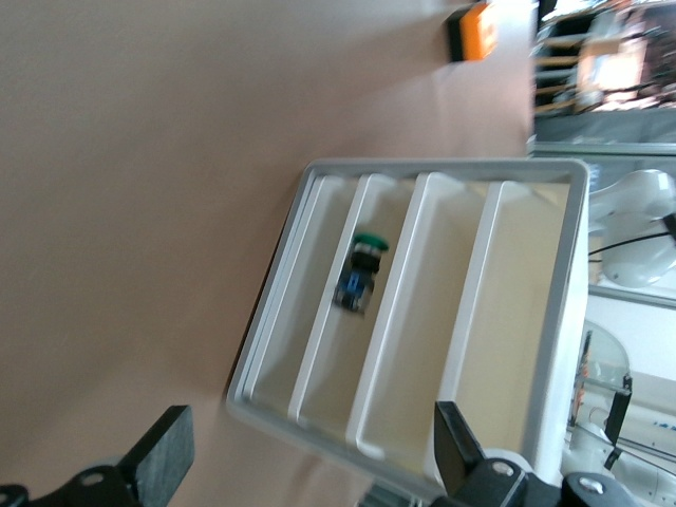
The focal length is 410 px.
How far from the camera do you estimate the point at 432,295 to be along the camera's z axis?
0.374 meters

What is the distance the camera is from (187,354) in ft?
1.233

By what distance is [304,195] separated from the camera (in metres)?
0.460

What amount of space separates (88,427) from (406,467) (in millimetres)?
248

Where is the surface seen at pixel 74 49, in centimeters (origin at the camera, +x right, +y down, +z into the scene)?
(-17.6, -13.8, 26.8)

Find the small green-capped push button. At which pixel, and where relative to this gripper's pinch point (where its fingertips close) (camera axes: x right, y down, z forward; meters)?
(362, 273), offset (0.031, -0.048, 0.240)

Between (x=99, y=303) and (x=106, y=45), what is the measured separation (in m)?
0.184

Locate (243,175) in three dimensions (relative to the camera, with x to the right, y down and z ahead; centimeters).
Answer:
(-9.6, -8.1, 40.3)

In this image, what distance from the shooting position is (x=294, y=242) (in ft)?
1.467

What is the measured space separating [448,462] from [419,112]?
0.677 meters

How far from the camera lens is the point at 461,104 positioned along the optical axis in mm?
875

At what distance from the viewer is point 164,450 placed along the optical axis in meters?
0.127

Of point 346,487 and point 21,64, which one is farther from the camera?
point 346,487

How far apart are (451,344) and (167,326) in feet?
0.794

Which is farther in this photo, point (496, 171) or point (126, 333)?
point (496, 171)

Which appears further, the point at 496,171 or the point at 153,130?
the point at 496,171

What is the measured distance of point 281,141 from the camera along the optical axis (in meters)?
0.440

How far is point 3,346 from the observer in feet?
0.845
